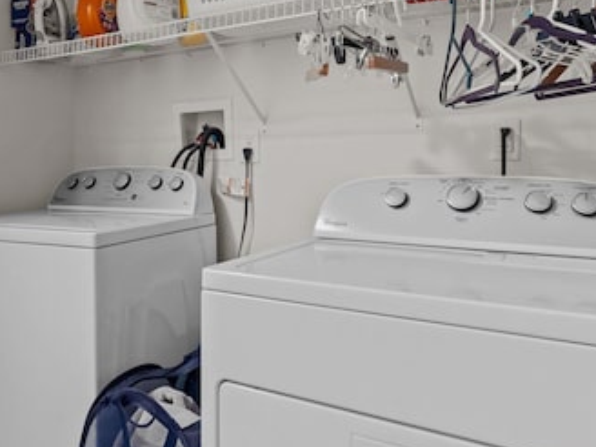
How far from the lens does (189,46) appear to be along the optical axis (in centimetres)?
203

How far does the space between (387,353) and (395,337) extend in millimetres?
32

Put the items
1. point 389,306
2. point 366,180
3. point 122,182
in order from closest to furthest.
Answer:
point 389,306 → point 366,180 → point 122,182

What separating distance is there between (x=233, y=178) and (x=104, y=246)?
2.15 ft

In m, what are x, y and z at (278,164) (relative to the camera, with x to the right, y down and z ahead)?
(-0.07, -0.20, 2.01)

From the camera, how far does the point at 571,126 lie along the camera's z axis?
1660 millimetres

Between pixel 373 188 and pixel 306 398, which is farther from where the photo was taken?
pixel 373 188

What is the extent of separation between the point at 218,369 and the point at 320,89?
1.04 metres

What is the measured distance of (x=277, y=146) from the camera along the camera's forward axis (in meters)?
2.01

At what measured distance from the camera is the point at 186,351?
192 centimetres

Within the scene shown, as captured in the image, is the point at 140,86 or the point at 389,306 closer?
the point at 389,306

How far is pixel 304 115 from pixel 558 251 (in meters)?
0.86

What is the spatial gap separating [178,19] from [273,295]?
1.09m

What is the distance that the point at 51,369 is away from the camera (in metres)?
1.59

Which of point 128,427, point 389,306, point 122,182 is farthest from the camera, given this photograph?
point 122,182

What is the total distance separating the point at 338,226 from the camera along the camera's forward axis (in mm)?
1702

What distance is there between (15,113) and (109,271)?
1.01 metres

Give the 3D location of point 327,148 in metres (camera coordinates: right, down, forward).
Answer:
(0.09, -0.25, 1.93)

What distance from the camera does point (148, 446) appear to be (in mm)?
1479

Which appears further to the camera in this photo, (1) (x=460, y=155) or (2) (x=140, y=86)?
(2) (x=140, y=86)

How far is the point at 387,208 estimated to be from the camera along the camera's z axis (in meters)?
1.66

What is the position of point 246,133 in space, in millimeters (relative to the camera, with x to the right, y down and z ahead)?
(-184, -316, 2051)

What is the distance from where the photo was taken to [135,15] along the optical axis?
1.79 metres
